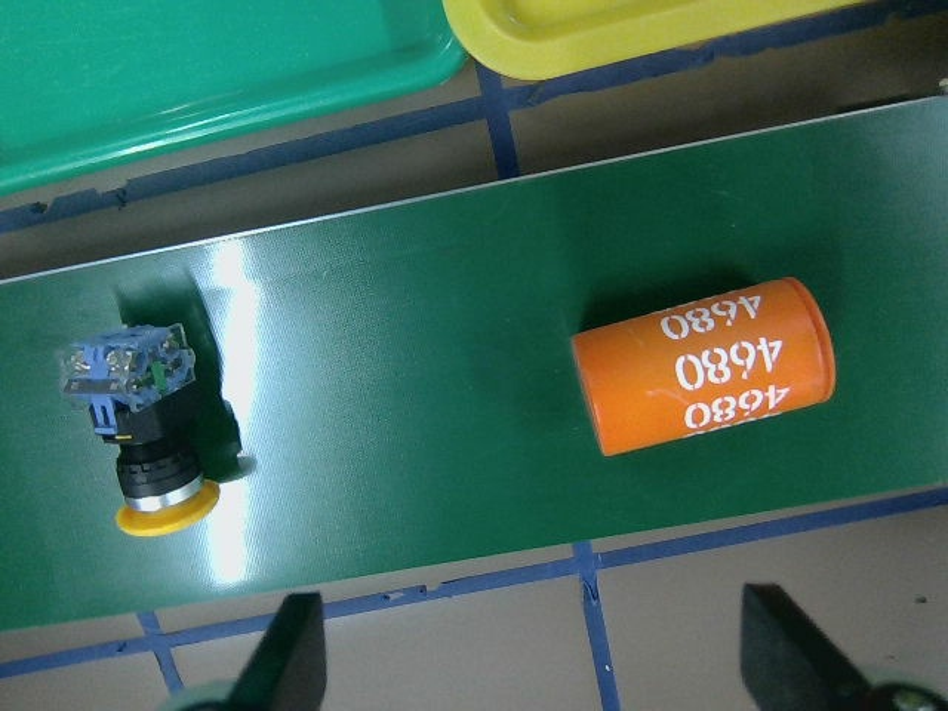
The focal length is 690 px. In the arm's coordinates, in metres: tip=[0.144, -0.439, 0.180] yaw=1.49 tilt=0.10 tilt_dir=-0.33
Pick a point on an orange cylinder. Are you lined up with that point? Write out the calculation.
Orange cylinder: pixel (738, 356)
Spot straight below the gripper: (514, 437)
Error right in the picture ≈ 0.075 m
Error up in the picture ≈ 0.040 m
Picture right, in the arm's axes = (cos(yaw), sin(yaw)) = (cos(1.49), sin(1.49)) = (0.081, 0.997)
Picture up, in the arm's axes = (-sin(yaw), cos(yaw)) = (-0.997, 0.081)
Move = error right · picture right + error up · picture up = 0.075 · (0.081, 0.997) + 0.040 · (-0.997, 0.081) = (-0.034, 0.078) m
New position = tip + move = (0.144, -0.439) + (-0.034, 0.078) = (0.110, -0.361) m
Length of the move = √((-0.034)² + 0.078²) = 0.085 m
Lined up (within 0.02 m)? 0.085 ≥ 0.02, so no
